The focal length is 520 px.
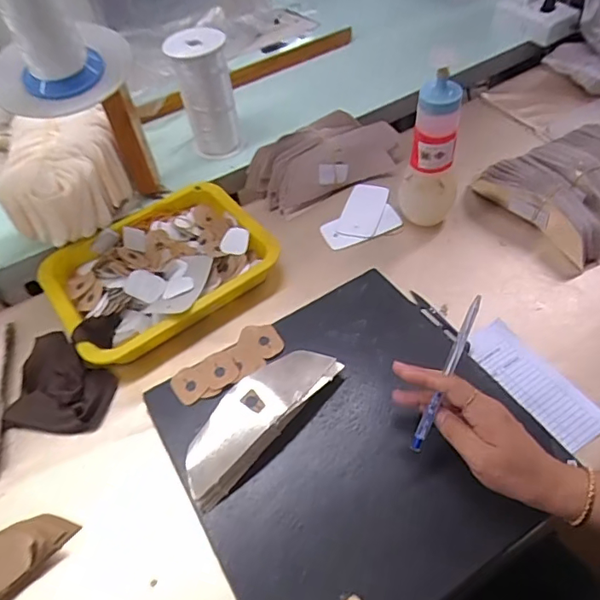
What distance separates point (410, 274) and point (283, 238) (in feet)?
0.550

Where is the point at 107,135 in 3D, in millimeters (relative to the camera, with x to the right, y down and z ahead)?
(-237, -202, 638)

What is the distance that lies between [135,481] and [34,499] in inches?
3.84

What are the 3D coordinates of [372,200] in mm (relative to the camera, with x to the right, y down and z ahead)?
(100, -138, 719)

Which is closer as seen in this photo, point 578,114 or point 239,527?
point 239,527

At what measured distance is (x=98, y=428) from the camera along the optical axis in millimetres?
541

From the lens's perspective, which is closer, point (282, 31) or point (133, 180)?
point (133, 180)

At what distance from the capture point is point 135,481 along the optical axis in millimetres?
501

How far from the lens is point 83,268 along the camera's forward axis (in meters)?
0.657

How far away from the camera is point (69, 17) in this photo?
432 millimetres

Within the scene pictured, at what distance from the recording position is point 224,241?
65.0 centimetres

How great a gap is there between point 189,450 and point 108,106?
407mm

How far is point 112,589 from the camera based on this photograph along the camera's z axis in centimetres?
44.9

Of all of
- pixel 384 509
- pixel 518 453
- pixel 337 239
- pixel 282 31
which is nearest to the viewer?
pixel 518 453

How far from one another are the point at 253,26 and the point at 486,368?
727mm

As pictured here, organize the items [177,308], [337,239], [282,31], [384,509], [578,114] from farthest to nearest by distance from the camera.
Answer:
1. [282,31]
2. [578,114]
3. [337,239]
4. [177,308]
5. [384,509]

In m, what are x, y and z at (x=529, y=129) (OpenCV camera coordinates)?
(0.352, -0.262, 0.794)

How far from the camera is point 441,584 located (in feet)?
1.345

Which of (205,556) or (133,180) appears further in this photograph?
(133,180)

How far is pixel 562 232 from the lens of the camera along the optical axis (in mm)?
620

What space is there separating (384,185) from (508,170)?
16.4cm

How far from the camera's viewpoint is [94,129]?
25.03 inches

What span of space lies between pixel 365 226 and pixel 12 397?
1.512 feet
